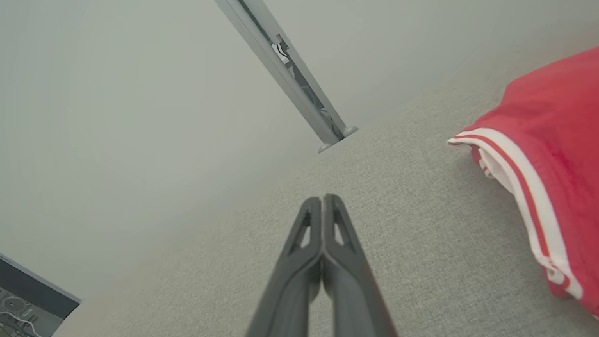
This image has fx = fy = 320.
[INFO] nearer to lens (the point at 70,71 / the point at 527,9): the point at 527,9
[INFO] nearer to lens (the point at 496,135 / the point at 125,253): the point at 496,135
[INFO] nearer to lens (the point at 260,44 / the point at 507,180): the point at 507,180
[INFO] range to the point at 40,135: 78.4 cm
